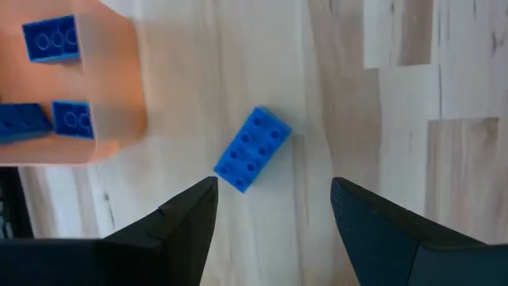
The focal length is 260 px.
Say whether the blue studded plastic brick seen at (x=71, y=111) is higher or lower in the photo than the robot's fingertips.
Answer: Higher
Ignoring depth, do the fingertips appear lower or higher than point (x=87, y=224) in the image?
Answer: Higher
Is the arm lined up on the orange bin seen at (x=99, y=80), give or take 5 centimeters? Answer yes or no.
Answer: No
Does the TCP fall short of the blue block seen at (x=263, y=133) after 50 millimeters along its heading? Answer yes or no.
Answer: Yes
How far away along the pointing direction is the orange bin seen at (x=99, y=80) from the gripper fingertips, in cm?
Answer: 8.8 centimeters
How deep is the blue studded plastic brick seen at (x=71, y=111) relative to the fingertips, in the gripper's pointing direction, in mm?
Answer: 127 millimeters
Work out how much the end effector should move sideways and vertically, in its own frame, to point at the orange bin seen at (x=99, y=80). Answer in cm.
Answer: Left by 12.1 centimeters, up by 3.7 centimeters
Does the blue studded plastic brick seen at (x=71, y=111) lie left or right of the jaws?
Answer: Left
